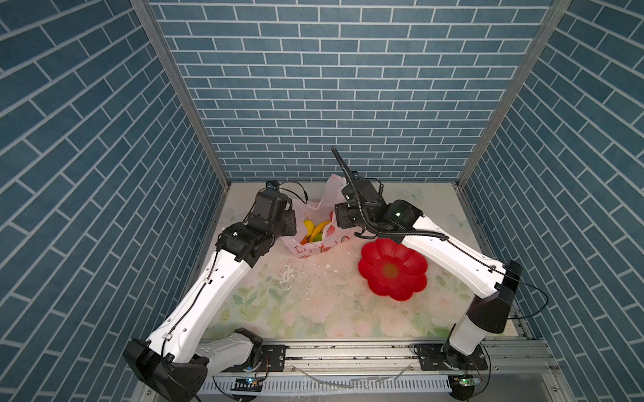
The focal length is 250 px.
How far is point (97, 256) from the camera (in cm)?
58.4
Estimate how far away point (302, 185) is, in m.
0.641
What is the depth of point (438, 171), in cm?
123.3
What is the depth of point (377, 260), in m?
0.968
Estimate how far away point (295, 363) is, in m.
0.746
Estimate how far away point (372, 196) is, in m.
0.535
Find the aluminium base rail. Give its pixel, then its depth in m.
(397, 370), 0.742 m
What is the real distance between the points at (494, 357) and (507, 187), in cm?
59.3
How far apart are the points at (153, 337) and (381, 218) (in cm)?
43.7
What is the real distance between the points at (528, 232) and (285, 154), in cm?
99.7
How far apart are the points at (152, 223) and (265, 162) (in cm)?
54.3
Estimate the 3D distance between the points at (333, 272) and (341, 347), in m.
0.249
